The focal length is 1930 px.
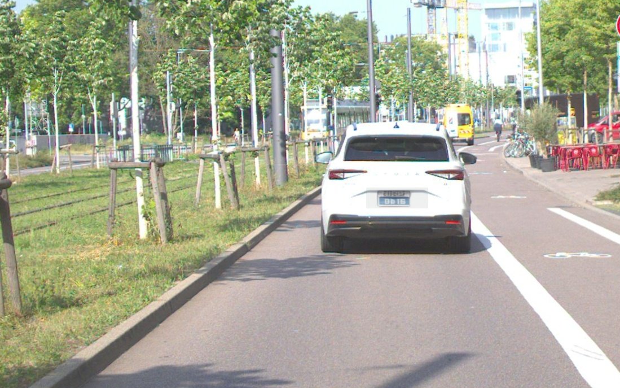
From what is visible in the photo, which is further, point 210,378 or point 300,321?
point 300,321

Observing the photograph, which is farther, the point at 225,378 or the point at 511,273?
the point at 511,273

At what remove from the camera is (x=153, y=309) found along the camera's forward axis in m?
14.4

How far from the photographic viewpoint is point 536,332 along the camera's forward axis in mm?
13773

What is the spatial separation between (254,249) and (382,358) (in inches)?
371

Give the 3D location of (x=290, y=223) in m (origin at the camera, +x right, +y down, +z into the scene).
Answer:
(-0.26, 0.40, 26.68)

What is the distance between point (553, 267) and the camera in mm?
19310

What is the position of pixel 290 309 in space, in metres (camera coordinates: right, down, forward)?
(-0.15, 0.93, 15.63)

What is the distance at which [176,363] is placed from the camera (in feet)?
40.2

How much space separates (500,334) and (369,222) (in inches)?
347

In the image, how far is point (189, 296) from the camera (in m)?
16.2

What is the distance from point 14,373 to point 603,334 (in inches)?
183

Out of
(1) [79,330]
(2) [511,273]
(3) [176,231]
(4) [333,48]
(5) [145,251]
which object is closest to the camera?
(1) [79,330]

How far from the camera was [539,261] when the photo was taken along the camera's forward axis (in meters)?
20.1

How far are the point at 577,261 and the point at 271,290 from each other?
4485mm

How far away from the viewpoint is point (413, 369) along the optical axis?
11.9 m

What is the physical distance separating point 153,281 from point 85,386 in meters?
6.00

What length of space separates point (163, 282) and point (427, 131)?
22.0 feet

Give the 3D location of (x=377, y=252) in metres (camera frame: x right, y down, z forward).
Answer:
(0.75, 0.66, 21.72)

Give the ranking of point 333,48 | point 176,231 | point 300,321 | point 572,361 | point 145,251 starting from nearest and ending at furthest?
point 572,361 → point 300,321 → point 145,251 → point 176,231 → point 333,48

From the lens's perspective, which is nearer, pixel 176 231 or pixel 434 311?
pixel 434 311

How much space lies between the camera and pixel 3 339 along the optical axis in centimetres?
1293

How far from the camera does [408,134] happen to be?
22.4 m
